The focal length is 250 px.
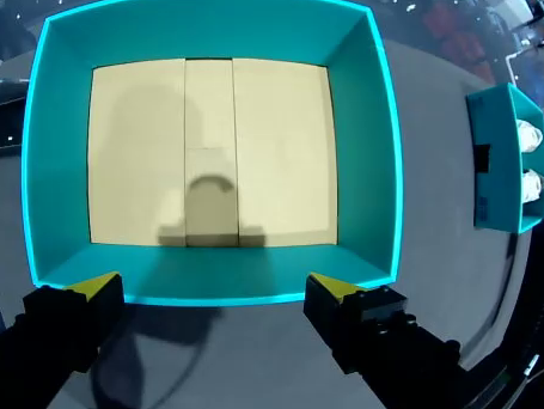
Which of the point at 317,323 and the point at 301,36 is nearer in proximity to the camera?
the point at 317,323

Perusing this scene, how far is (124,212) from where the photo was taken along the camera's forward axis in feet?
0.978

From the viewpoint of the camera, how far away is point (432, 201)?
16.30 inches

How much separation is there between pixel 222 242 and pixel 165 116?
0.185 m

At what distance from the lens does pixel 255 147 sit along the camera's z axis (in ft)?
1.078

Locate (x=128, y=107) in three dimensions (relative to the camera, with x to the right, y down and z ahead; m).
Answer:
(-0.191, -0.133, 0.286)

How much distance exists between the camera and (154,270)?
0.237m

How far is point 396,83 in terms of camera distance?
1.249ft

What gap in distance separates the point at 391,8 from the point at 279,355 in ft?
2.306

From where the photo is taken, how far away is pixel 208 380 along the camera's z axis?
35.3 cm

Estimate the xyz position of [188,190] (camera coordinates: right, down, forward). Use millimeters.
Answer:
(-108, -17, 314)

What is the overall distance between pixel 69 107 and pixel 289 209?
1.058 feet

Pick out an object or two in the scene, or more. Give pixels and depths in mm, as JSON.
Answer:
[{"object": "bare cardboard floor", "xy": [211, 152], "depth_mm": 317}]

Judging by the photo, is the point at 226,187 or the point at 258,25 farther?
the point at 226,187

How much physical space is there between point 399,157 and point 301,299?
16.4 centimetres

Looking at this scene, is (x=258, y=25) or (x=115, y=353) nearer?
(x=258, y=25)

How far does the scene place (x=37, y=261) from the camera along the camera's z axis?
0.167 m

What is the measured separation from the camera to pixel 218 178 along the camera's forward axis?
32.1 centimetres
